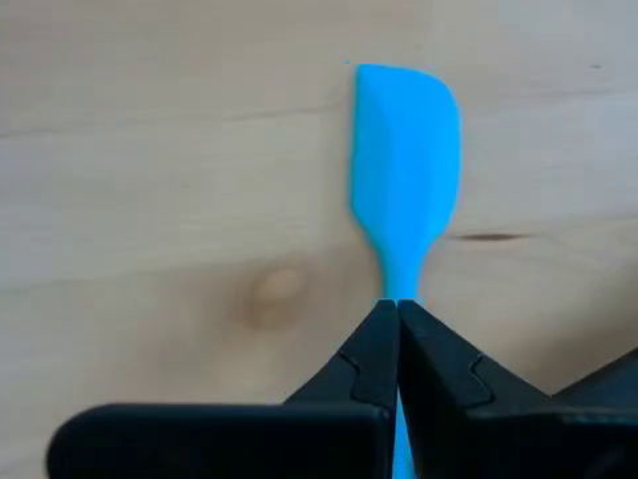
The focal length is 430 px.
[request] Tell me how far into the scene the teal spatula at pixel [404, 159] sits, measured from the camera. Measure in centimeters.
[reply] The camera is 15.4 cm from the teal spatula at pixel [404, 159].
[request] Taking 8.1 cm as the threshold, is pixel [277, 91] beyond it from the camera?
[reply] yes
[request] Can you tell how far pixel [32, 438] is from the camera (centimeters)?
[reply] About 14.4 cm.
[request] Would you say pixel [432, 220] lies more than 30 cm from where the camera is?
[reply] no
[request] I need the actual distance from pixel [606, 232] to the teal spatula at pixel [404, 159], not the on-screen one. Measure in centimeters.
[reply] Looks like 8.9 cm.
